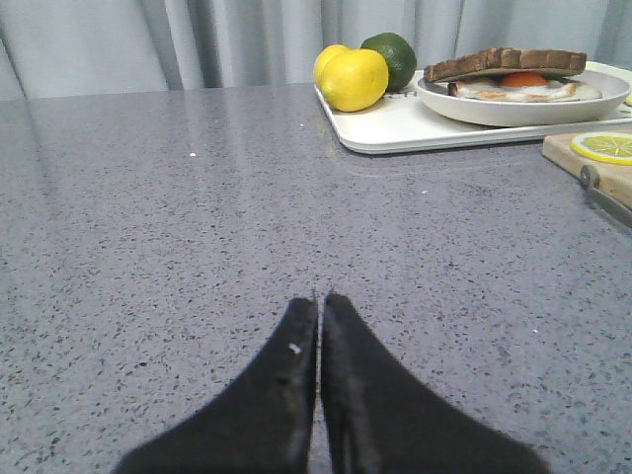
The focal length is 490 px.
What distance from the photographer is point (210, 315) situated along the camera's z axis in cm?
23.5

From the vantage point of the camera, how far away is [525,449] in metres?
0.055

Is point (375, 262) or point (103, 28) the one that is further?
point (103, 28)

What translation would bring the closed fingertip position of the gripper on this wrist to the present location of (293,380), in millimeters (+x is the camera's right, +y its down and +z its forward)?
(-3, -8, -41)

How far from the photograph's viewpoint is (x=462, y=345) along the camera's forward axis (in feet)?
0.683

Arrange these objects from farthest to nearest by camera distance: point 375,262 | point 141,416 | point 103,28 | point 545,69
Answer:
point 103,28, point 545,69, point 375,262, point 141,416

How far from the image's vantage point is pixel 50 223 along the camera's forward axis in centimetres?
33.0

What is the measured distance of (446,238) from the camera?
0.283m

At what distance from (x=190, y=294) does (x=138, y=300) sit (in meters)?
0.026

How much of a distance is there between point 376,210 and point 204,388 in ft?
0.548

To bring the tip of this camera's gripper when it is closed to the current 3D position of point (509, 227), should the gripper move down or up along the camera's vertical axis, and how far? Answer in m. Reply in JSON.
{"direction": "up", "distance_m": 0.027}

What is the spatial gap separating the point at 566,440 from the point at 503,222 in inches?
5.96

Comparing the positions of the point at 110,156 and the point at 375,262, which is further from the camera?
the point at 110,156

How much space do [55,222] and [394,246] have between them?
227 millimetres

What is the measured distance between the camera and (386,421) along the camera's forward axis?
0.063 m

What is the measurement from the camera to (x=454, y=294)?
0.778 ft

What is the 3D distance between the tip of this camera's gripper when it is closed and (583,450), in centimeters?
11.1

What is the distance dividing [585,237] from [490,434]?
0.255 metres

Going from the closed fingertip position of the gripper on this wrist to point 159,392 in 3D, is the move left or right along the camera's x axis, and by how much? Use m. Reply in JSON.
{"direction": "left", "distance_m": 0.062}

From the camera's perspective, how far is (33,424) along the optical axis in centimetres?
18.4

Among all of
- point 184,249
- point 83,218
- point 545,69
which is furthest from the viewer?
point 545,69

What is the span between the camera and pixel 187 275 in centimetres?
26.6

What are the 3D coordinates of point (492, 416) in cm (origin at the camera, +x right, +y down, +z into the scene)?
(6.4, 7.2, 17.8)

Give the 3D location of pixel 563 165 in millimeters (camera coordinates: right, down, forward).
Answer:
(186, -39, 369)

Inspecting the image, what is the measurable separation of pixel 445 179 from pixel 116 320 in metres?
0.243

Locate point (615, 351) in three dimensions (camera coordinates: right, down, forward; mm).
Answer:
(123, 55, 203)

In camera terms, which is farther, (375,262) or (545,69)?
(545,69)
